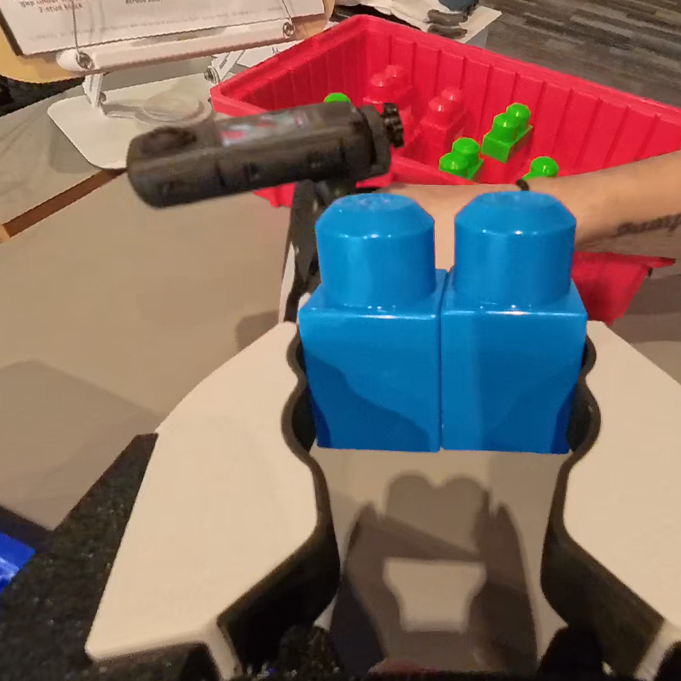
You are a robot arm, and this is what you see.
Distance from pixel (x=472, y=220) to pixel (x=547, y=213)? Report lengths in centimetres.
About 1.5 centimetres.
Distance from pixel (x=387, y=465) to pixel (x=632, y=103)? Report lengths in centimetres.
About 46.2 centimetres.
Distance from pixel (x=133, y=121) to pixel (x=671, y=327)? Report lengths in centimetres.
About 62.1 centimetres.
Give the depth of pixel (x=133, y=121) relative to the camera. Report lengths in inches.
About 25.8 inches.
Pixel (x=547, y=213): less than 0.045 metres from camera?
No.
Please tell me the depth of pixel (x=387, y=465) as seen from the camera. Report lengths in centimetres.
About 35.1 centimetres.
